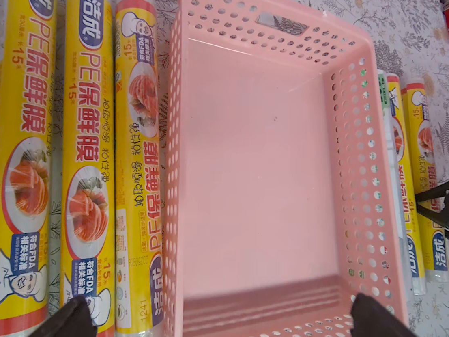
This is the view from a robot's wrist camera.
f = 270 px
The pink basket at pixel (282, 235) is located 0.247 m from the end effector's fingertips.
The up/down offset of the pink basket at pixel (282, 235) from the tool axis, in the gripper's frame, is 0.146 m down.
